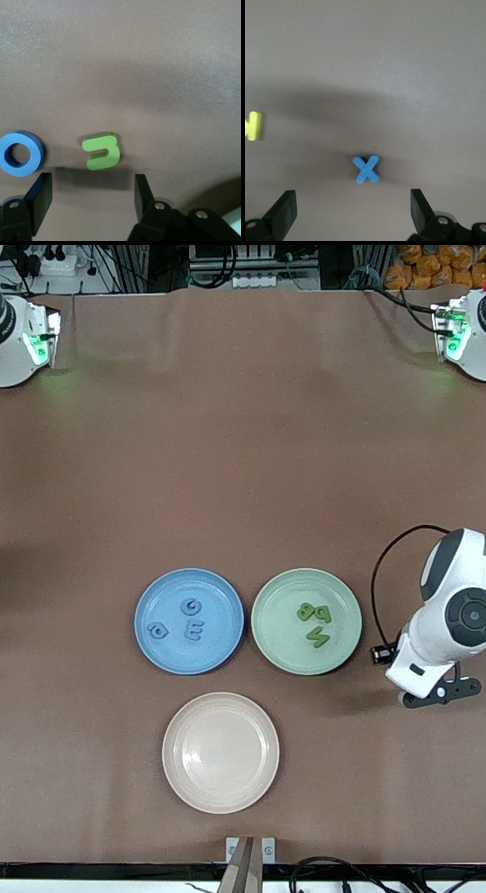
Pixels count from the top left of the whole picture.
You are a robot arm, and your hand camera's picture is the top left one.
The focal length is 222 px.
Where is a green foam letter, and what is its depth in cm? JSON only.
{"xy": [102, 151], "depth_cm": 15.9}
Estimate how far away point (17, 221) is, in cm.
9.3
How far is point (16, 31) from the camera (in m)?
0.142
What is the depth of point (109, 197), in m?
0.168
